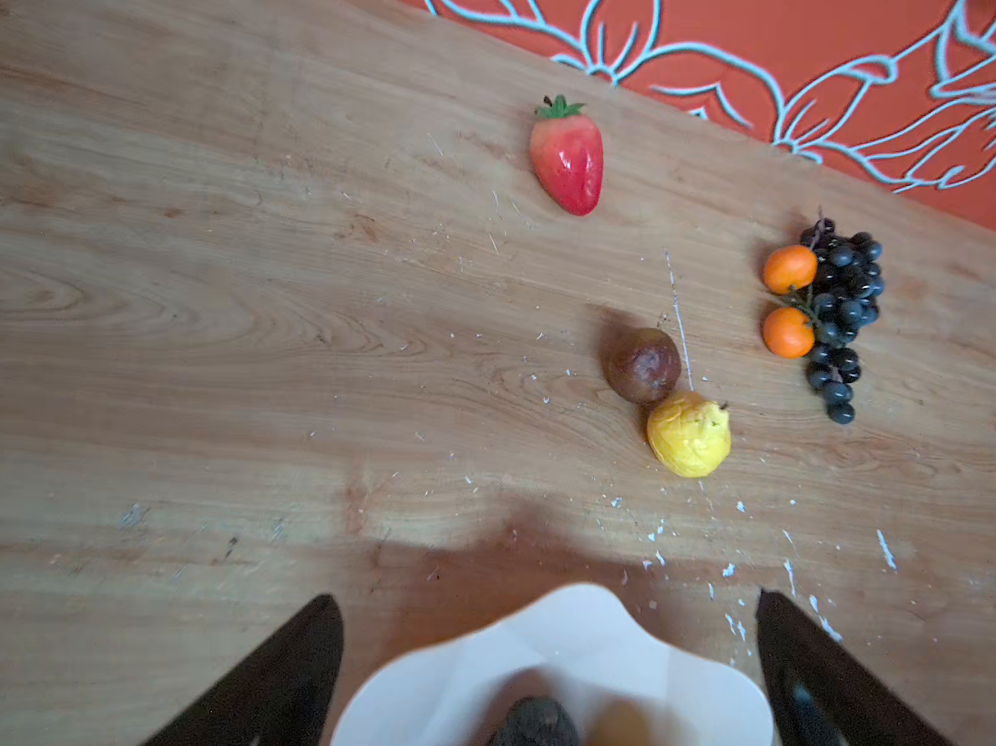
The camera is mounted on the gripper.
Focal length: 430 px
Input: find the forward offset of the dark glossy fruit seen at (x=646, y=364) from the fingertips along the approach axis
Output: 199 mm
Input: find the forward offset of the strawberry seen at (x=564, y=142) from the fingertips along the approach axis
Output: 317 mm
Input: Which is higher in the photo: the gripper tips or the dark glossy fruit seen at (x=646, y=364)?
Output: the dark glossy fruit seen at (x=646, y=364)
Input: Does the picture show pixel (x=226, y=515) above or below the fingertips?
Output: above
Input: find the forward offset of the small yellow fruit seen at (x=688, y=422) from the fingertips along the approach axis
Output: 176 mm
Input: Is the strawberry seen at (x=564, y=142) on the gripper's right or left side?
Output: right
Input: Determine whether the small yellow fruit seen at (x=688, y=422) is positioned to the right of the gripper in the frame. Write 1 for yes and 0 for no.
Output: 1
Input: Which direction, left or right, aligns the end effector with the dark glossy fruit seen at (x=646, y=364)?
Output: right
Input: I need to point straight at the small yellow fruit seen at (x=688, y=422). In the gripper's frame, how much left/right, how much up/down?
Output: 96 mm to the right and 68 mm down
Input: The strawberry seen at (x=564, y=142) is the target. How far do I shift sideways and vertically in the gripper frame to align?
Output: 19 mm to the right and 85 mm up
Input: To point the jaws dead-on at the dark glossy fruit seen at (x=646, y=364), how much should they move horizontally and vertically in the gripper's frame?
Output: 70 mm to the right and 39 mm down
